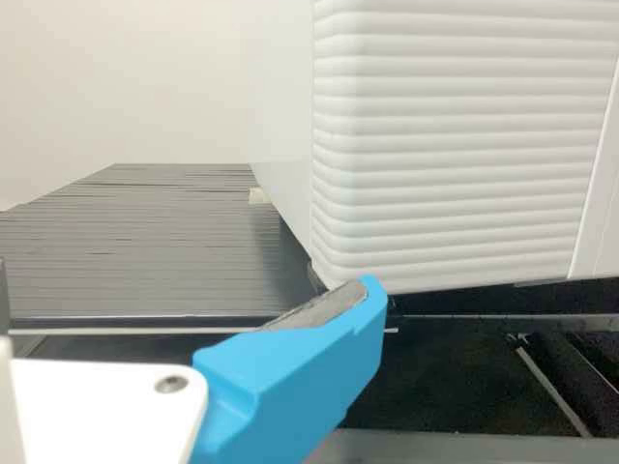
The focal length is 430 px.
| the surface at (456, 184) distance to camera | 14.5 cm. |
